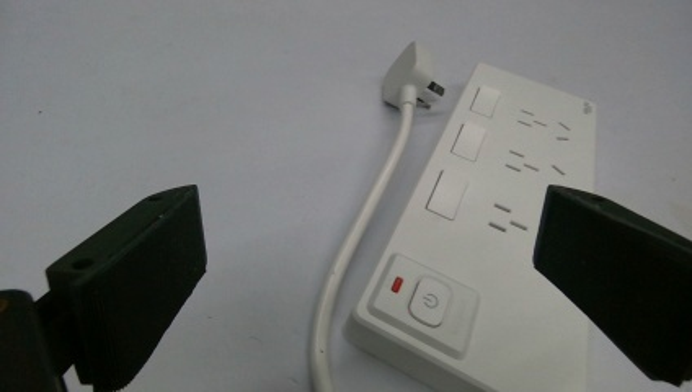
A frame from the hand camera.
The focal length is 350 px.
true distance point 598,363 to the power strip at 496,245 (inches):
2.6
point 598,363 z distance from camera (inches):
5.9
farther from lens, point 377,56 or point 219,226:
point 377,56
less depth (point 155,128 vs the power strip at 496,245):
power strip at 496,245
measured depth of point 85,59 (inches):
9.3
point 505,294 camera range (inches):
5.5
